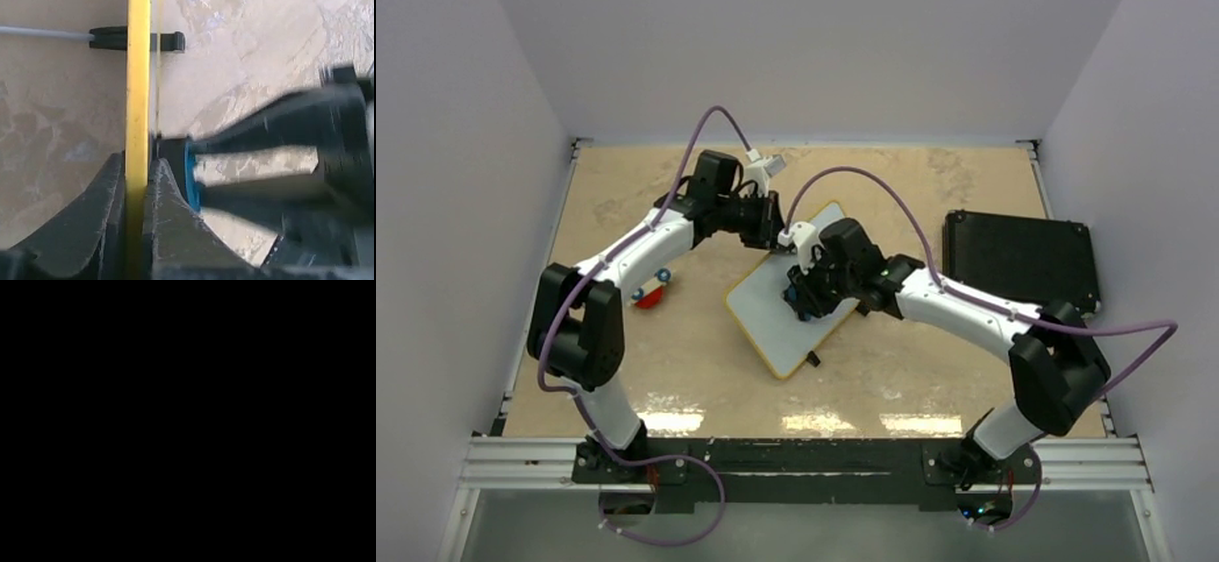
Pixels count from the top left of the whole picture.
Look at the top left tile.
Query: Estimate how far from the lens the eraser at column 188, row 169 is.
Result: 22.3 centimetres
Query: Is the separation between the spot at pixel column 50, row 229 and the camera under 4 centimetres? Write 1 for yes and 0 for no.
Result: 0
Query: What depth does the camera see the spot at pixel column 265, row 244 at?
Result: 47.3 centimetres
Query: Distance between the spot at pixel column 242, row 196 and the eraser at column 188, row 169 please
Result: 2.8 centimetres
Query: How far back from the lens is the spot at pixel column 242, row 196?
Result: 21.7 centimetres
